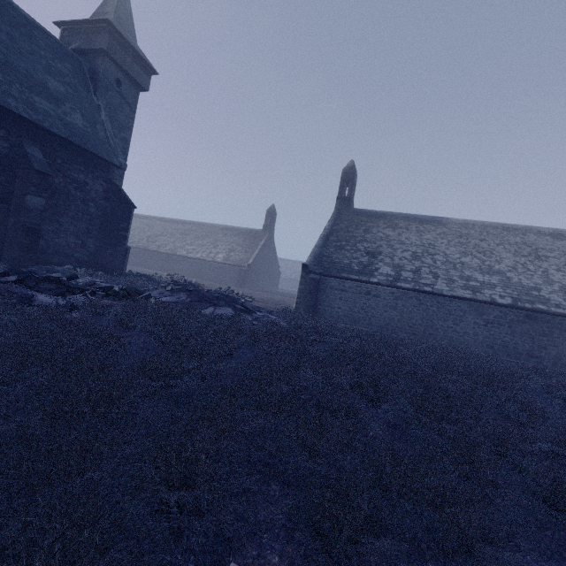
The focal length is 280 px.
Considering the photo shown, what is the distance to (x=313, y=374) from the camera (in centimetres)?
548

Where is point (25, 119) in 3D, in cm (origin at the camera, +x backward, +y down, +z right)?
(-1245, -718, -1134)

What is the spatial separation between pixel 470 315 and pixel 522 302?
2.53 m

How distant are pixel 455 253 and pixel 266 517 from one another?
67.1 feet

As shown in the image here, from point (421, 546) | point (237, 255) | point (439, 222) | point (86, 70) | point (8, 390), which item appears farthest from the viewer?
point (237, 255)

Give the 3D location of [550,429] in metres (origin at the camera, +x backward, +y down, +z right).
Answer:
(-4.82, 2.49, 4.55)

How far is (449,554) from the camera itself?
7.07 feet

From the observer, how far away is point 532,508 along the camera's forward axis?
3.06 meters

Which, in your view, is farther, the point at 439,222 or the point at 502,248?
the point at 439,222

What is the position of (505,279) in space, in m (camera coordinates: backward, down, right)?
(-16.58, -0.18, 13.03)

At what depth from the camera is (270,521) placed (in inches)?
90.6

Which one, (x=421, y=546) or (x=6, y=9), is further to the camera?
(x=6, y=9)

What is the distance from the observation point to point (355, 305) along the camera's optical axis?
1764 cm

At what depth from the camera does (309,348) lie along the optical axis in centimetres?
782

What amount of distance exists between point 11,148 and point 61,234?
423 cm

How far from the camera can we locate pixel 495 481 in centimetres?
282

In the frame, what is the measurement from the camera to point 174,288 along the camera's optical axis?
45.2ft

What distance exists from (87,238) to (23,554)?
18.4m

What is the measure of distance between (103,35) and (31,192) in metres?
11.9

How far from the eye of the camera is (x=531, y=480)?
316 cm

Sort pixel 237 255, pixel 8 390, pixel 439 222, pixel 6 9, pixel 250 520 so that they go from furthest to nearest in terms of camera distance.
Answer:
pixel 237 255
pixel 439 222
pixel 6 9
pixel 8 390
pixel 250 520

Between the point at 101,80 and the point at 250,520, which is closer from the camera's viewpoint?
the point at 250,520

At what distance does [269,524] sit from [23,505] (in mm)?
1594
